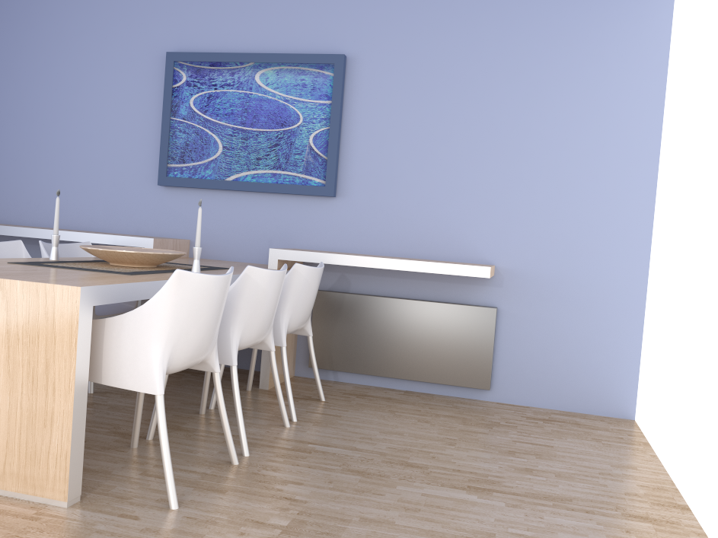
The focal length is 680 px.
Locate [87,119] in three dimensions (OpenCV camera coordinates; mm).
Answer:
(-1931, -1066, 4812)

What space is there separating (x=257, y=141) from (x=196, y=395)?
169cm

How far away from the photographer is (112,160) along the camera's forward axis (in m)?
4.77

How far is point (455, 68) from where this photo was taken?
4164mm

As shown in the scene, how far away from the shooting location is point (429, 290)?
167 inches

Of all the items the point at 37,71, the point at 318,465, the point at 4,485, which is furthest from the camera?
the point at 37,71

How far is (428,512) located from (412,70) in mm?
2809

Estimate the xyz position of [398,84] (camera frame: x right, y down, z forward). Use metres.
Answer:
(0.25, -1.16, 4.25)

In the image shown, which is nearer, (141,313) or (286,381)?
(141,313)

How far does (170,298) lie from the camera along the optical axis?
7.47ft

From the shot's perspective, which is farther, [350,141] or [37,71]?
[37,71]

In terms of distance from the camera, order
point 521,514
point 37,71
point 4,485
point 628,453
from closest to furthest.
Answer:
point 4,485 → point 521,514 → point 628,453 → point 37,71

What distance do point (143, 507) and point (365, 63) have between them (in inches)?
120

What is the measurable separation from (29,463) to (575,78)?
3446 mm

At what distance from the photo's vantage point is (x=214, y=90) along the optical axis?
4490mm

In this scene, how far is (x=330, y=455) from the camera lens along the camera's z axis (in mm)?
2914

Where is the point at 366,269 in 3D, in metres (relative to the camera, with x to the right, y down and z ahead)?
(0.05, 0.00, 4.34)

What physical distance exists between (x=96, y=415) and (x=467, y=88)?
2.79 m

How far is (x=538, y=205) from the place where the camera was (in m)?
4.07

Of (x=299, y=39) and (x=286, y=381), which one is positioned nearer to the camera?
(x=286, y=381)

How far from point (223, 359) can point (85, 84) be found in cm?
291

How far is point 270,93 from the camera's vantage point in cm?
439

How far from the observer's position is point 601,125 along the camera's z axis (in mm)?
3966
